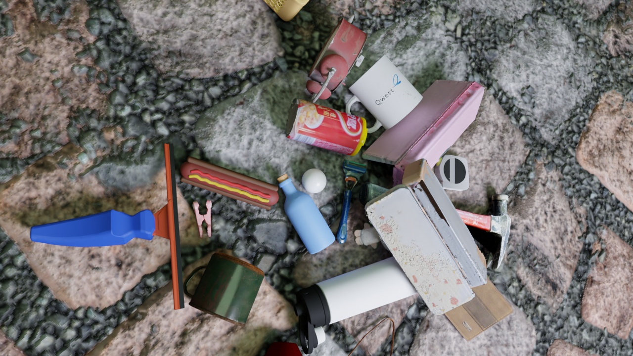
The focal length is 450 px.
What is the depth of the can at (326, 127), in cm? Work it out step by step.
Edges: (287, 116), (365, 140)
True size across the line of sight ≈ 13.3 cm
Size in pixels = √((365 - 287)² + (140 - 116)²) = 82 px
Depth = focal length × true size / size in pixels = 450 × 13.3 / 82 = 73.0 cm
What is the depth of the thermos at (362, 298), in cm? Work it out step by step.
Edges: (298, 329), (402, 270)
True size across the line of sight ≈ 19.1 cm
Size in pixels = √((402 - 298)² + (329 - 270)²) = 120 px
Depth = focal length × true size / size in pixels = 450 × 19.1 / 120 = 71.6 cm
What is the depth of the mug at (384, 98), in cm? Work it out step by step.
Edges: (347, 113), (397, 67)
True size across the line of sight ≈ 11.7 cm
Size in pixels = √((397 - 347)² + (113 - 67)²) = 68 px
Depth = focal length × true size / size in pixels = 450 × 11.7 / 68 = 77.4 cm
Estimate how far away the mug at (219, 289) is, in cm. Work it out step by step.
Edges: (190, 273), (255, 299)
True size across the line of sight ≈ 10.0 cm
Size in pixels = √((255 - 190)² + (299 - 273)²) = 70 px
Depth = focal length × true size / size in pixels = 450 × 10.0 / 70 = 64.3 cm
